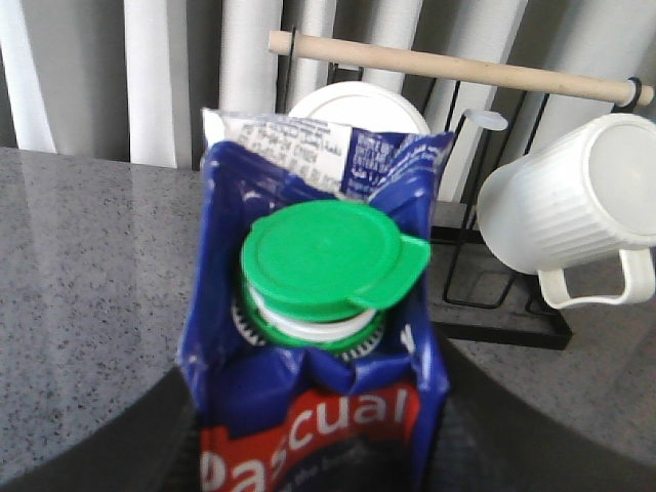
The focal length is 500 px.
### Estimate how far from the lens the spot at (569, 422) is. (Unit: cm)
31.4 centimetres.

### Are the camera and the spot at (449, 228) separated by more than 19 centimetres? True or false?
True.

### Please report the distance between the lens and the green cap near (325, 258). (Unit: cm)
8.7 centimetres.

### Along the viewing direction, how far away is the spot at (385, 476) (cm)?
9.5 centimetres.

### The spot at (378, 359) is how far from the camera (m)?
0.087 metres.

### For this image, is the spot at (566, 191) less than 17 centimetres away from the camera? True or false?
False.

